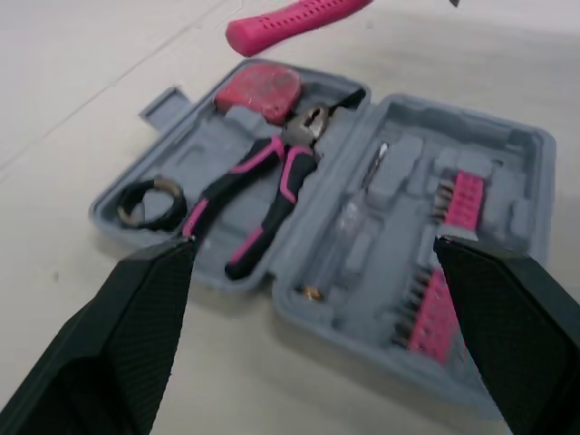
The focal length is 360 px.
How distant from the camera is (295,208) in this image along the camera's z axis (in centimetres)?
21.4

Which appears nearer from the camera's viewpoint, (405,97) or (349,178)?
(349,178)

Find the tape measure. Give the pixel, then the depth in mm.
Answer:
(264, 86), 292 mm

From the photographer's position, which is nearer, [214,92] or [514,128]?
[514,128]

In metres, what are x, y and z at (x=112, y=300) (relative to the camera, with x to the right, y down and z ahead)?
(-0.032, 0.015, 0.064)

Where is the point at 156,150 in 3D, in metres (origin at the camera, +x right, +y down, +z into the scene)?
(-0.095, -0.048, 0.255)

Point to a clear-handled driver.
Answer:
(359, 223)

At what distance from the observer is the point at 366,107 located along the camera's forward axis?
27.7cm

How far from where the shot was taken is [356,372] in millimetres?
171

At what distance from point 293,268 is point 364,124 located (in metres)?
0.133

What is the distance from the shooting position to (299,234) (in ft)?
0.667

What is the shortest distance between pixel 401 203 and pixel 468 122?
0.304 ft

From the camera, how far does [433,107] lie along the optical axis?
26.5cm

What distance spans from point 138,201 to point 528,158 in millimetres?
265

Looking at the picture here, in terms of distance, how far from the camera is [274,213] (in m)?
0.214

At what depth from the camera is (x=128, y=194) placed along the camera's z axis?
23.1 centimetres

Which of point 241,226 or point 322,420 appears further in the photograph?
point 241,226

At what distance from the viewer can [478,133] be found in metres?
0.254

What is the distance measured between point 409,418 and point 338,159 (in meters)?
0.155
